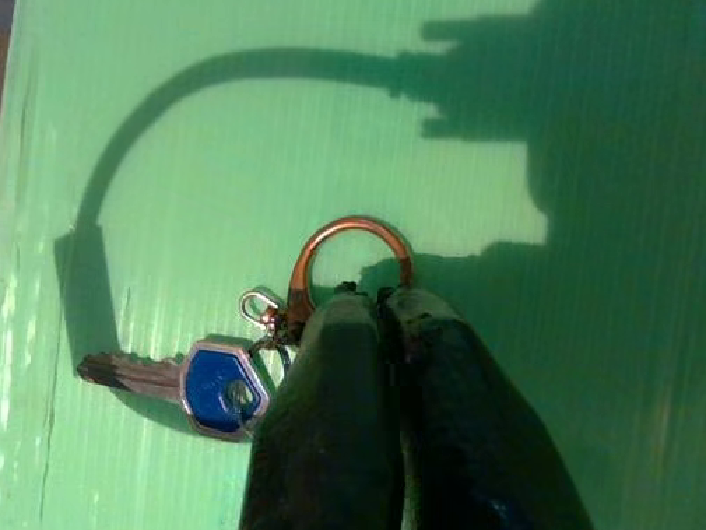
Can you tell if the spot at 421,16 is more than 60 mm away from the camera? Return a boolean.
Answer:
true
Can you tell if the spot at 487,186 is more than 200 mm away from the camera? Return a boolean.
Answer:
false
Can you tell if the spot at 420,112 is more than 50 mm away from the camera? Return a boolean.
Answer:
true
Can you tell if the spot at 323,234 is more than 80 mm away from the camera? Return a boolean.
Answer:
true
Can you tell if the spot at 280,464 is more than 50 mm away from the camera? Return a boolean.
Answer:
true
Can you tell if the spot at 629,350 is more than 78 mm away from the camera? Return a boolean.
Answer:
true
